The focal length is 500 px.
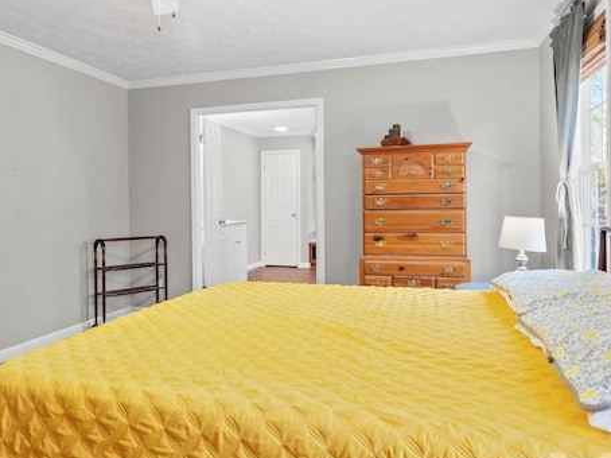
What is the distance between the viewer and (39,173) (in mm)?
3928

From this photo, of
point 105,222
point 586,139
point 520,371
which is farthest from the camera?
point 105,222

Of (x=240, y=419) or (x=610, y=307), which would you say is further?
(x=610, y=307)

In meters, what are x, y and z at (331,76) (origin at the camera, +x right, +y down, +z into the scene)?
(0.23, -1.39, 4.59)

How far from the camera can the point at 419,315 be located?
229 cm

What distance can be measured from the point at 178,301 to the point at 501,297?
5.45ft

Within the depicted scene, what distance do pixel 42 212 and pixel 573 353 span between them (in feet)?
12.7

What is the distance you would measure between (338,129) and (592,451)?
3.73 m

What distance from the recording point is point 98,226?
4660 millimetres

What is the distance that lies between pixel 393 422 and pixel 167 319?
49.8 inches

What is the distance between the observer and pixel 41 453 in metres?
1.39

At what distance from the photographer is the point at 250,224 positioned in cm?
867

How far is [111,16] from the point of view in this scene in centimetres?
325

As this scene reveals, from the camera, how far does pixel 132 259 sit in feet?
16.8

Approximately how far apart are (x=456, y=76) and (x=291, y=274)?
178 inches

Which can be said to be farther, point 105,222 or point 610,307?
point 105,222

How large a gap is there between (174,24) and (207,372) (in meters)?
2.77

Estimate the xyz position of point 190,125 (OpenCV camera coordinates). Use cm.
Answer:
(-115, -103, 492)

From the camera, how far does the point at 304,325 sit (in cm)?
212

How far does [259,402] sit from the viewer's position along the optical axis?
1.33m

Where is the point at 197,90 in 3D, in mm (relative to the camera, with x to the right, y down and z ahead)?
(-1084, -1377, 4897)

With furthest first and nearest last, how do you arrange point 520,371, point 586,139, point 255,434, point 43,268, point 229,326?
1. point 43,268
2. point 586,139
3. point 229,326
4. point 520,371
5. point 255,434

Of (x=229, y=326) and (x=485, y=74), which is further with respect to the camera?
(x=485, y=74)
